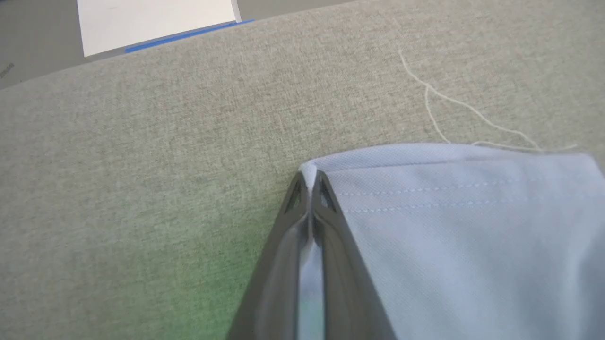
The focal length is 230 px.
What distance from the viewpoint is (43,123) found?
106 millimetres

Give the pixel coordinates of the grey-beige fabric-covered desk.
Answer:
[142, 165]

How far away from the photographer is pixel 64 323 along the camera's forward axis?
0.284 ft

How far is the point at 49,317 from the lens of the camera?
9.1 cm

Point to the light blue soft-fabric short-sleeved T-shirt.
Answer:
(472, 245)

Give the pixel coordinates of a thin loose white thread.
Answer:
(429, 87)
